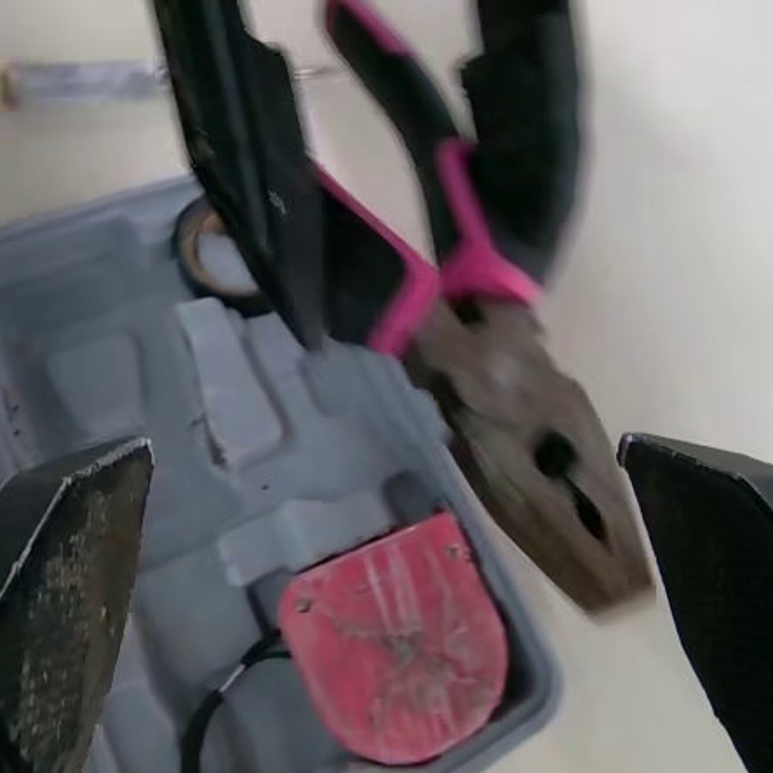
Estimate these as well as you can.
Looking at the picture, what's the actual width of the tape measure at (397,636)? Tell me briefly. -> 5.8 centimeters or so.
How far from the camera would you say the tape measure at (397,636) is? Answer in a sentence. -> The tape measure at (397,636) sits about 18.5 centimeters away.
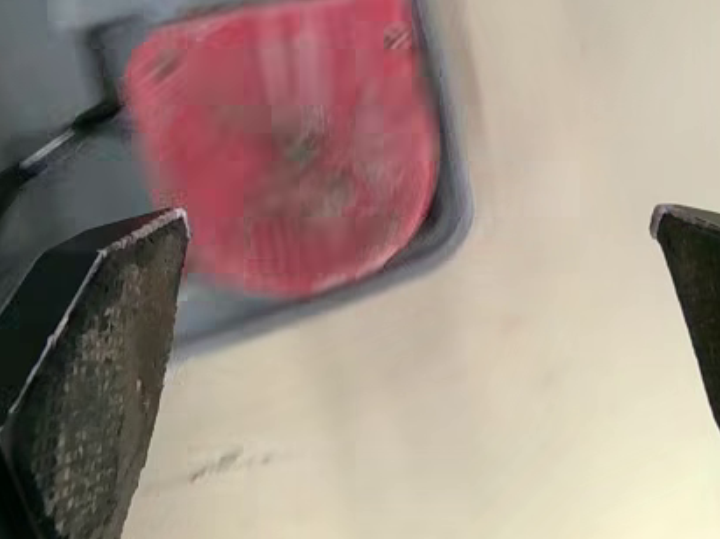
How far from the camera would you say the tape measure at (295,163) is? Answer in a sentence. -> The tape measure at (295,163) sits about 13.9 centimeters away.
